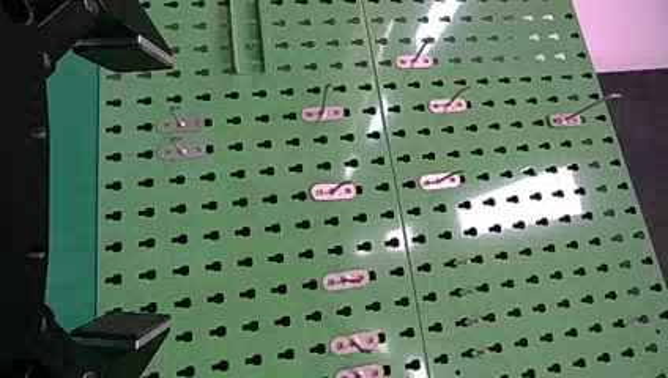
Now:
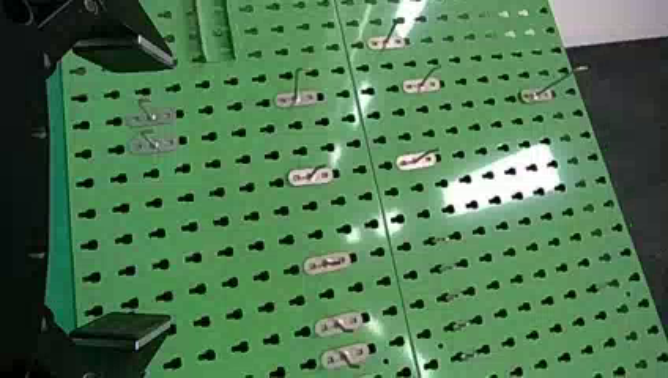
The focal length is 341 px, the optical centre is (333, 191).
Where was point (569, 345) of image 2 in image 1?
out of view
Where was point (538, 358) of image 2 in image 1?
out of view
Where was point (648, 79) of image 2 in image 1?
out of view
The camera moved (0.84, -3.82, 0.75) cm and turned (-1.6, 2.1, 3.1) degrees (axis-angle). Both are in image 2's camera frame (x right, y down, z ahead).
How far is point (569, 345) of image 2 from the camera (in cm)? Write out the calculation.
Same point in image 1: out of view, so can't triangulate
Estimated depth ≈ 61.8 cm
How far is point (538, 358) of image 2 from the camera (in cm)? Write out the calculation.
Same point in image 1: out of view, so can't triangulate
Estimated depth ≈ 60.3 cm
